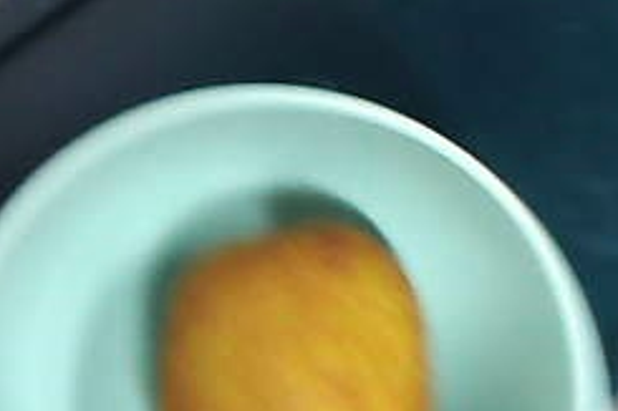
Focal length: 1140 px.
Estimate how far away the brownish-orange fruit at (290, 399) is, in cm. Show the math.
Physical size ≈ 5.4 cm
Edge pixels: (162, 399), (430, 399)
Size in pixels = 430 − 162 = 268 px
Distance = focal length × physical size ÷ size in pixels = 1140 × 5.4 ÷ 268 = 23.0 cm
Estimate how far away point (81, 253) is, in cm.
23.5
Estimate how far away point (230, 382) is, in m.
0.226
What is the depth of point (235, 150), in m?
0.239
